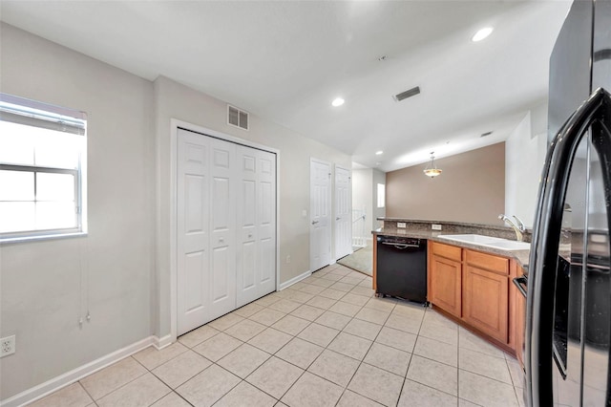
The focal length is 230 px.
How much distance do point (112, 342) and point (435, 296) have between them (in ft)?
11.0

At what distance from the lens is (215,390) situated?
1710 millimetres

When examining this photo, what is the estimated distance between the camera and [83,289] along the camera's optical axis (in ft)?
6.09

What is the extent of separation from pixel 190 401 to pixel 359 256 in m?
4.53

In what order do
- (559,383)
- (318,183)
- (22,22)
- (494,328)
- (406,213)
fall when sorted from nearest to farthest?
(559,383) < (22,22) < (494,328) < (318,183) < (406,213)

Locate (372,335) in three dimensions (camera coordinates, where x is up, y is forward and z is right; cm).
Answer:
(-134, 238, 68)

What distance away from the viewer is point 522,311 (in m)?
1.85

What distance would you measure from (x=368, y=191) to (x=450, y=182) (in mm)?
2658

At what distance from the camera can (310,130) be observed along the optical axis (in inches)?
153

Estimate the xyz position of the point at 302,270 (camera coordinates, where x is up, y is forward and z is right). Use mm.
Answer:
(-1165, 4066, -58)

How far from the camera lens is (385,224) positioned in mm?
3781

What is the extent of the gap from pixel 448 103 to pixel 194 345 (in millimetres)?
4386

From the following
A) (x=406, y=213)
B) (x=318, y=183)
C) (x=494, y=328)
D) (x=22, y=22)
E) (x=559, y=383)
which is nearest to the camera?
(x=559, y=383)

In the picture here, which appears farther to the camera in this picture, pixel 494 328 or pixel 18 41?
pixel 494 328

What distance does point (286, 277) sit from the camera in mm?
3752

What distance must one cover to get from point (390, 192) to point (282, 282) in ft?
23.6

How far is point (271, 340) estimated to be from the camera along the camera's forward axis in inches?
90.6

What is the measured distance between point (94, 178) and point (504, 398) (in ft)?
11.3

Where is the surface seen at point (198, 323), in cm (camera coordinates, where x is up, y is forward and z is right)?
(-129, 252, -115)

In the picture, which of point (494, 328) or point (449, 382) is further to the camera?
point (494, 328)

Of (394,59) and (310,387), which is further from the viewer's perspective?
(394,59)

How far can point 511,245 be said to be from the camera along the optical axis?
2500mm

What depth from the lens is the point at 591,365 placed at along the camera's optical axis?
477 millimetres
